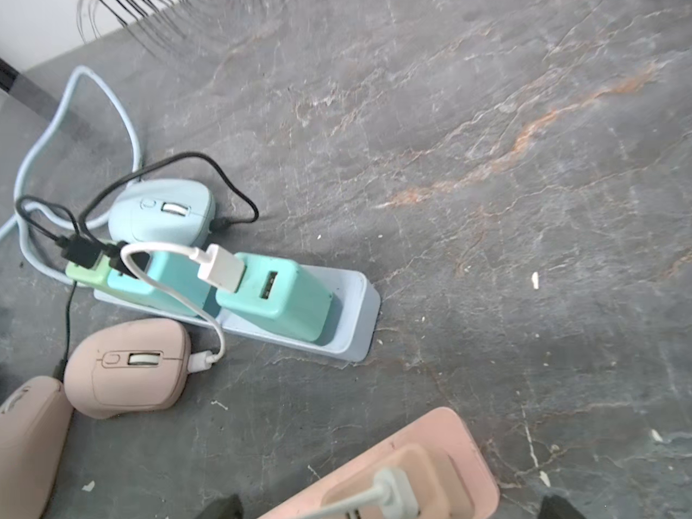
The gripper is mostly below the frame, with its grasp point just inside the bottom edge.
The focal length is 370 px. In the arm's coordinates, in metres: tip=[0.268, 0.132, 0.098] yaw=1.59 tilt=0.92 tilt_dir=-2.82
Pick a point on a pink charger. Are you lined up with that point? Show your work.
Pink charger: pixel (431, 508)
Going straight down, the gripper lands at: (402, 513)
Gap right in the picture: about 0.006 m
Gap up in the picture: about 0.001 m
Picture right, in the arm's axes = (cos(yaw), sin(yaw)) = (cos(1.59), sin(1.59)) = (-0.019, 1.000)
Picture up, in the arm's axes = (-sin(yaw), cos(yaw)) = (-1.000, -0.019)
Move = gap right * picture right + gap up * picture up = 0.006 * (-0.019, 1.000) + 0.001 * (-1.000, -0.019) = (-0.001, 0.006) m
Target = tip + move = (0.268, 0.132) + (-0.001, 0.006) = (0.267, 0.138) m
Distance to move = sqrt((-0.001)^2 + 0.006^2) = 0.006 m
Lined up (within 0.02 m)? 0.006 < 0.02, so yes
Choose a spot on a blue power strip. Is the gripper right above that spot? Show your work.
Blue power strip: pixel (353, 323)
Going straight down, the gripper lands at: (402, 513)
Gap right in the picture: about -0.046 m
Gap up in the picture: about 0.077 m
Picture right, in the arm's axes = (cos(yaw), sin(yaw)) = (cos(1.59), sin(1.59)) = (-0.019, 1.000)
Picture up, in the arm's axes = (-sin(yaw), cos(yaw)) = (-1.000, -0.019)
Move = gap right * picture right + gap up * picture up = -0.046 * (-0.019, 1.000) + 0.077 * (-1.000, -0.019) = (-0.076, -0.047) m
Target = tip + move = (0.268, 0.132) + (-0.076, -0.047) = (0.192, 0.085) m
Distance to move = sqrt((-0.076)^2 + (-0.047)^2) = 0.089 m
Lined up (within 0.02 m)? 0.089 >= 0.02, so no
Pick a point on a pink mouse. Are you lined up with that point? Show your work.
Pink mouse: pixel (125, 368)
Going straight down, the gripper lands at: (402, 513)
Gap right in the picture: about -0.205 m
Gap up in the picture: about 0.066 m
Picture right, in the arm's axes = (cos(yaw), sin(yaw)) = (cos(1.59), sin(1.59)) = (-0.019, 1.000)
Picture up, in the arm's axes = (-sin(yaw), cos(yaw)) = (-1.000, -0.019)
Move = gap right * picture right + gap up * picture up = -0.205 * (-0.019, 1.000) + 0.066 * (-1.000, -0.019) = (-0.062, -0.206) m
Target = tip + move = (0.268, 0.132) + (-0.062, -0.206) = (0.206, -0.074) m
Distance to move = sqrt((-0.062)^2 + (-0.206)^2) = 0.215 m
Lined up (within 0.02 m)? 0.215 >= 0.02, so no
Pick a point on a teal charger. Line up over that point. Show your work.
Teal charger: pixel (274, 300)
Going straight down, the gripper lands at: (402, 513)
Gap right in the picture: about -0.059 m
Gap up in the picture: about 0.072 m
Picture right, in the arm's axes = (cos(yaw), sin(yaw)) = (cos(1.59), sin(1.59)) = (-0.019, 1.000)
Picture up, in the arm's axes = (-sin(yaw), cos(yaw)) = (-1.000, -0.019)
Move = gap right * picture right + gap up * picture up = -0.059 * (-0.019, 1.000) + 0.072 * (-1.000, -0.019) = (-0.071, -0.060) m
Target = tip + move = (0.268, 0.132) + (-0.071, -0.060) = (0.197, 0.072) m
Distance to move = sqrt((-0.071)^2 + (-0.060)^2) = 0.093 m
Lined up before the move (within 0.02 m)? 0.093 >= 0.02, so no
